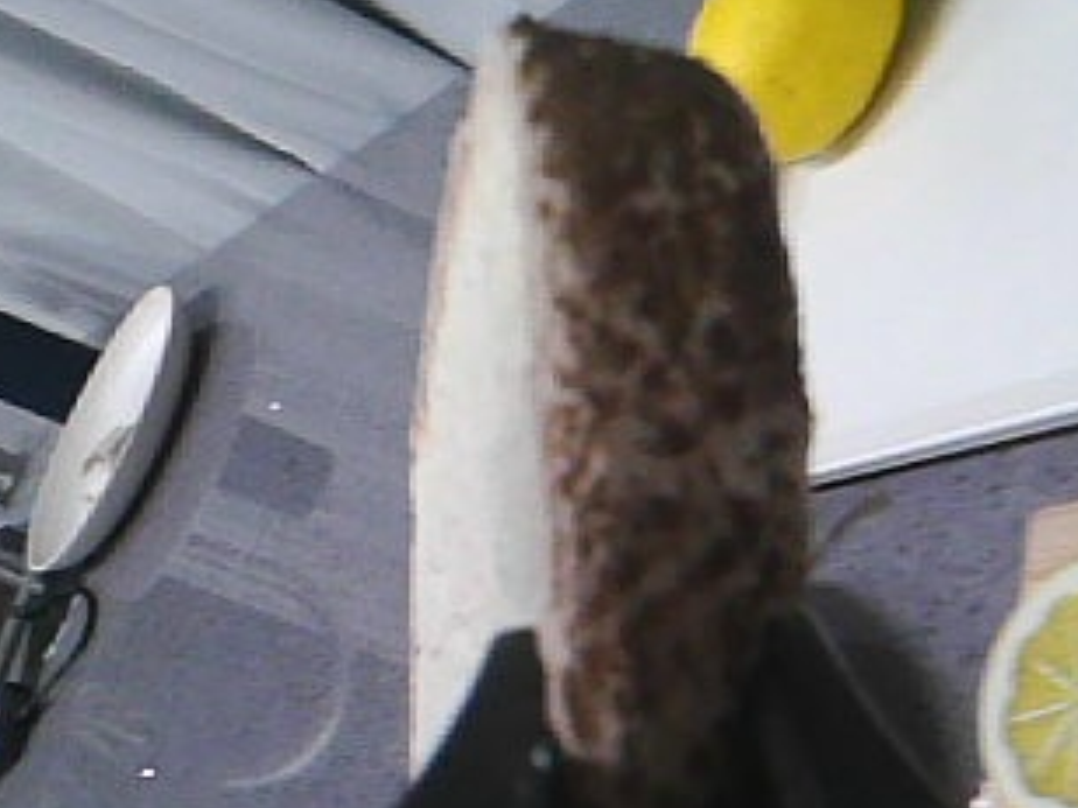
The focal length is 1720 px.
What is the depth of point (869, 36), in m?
0.55
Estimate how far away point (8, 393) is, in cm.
139.7
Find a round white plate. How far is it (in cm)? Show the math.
Pixel: (131, 407)
Opposite edges: (45, 572), (178, 306)
Apparent size = sqrt((178 - 45)^2 + (572 - 306)^2) = 297 px
Actual size: about 20.5 cm
Distance from the camera = focal length * actual size / apparent size = 1720 * 20.5 / 297 = 118.7 cm
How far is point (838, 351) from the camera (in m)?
0.52
